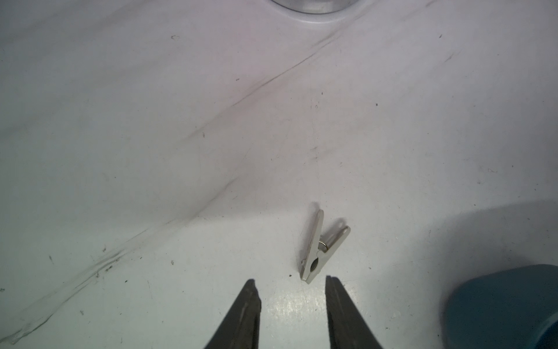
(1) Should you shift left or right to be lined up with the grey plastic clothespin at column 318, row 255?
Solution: Right
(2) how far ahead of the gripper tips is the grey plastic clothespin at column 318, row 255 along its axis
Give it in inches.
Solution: 2.1 in
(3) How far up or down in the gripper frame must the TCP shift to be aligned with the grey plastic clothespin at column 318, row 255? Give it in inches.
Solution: 1.6 in down
